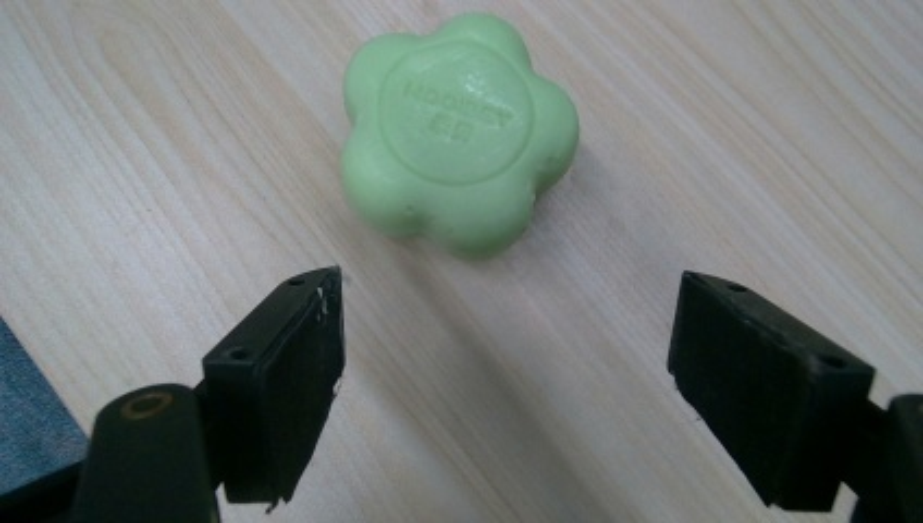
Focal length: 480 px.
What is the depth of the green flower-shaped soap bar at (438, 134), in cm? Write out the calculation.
Actual span ~ 5.7 cm
Edges: (354, 132), (578, 139)
Span in pixels = sqrt((578 - 354)**2 + (139 - 132)**2) = 224 px
Depth = focal length * actual span / span in pixels = 480 * 5.7 / 224 = 12.2 cm
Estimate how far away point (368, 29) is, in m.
0.16
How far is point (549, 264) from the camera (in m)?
0.15
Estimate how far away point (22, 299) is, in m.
0.14
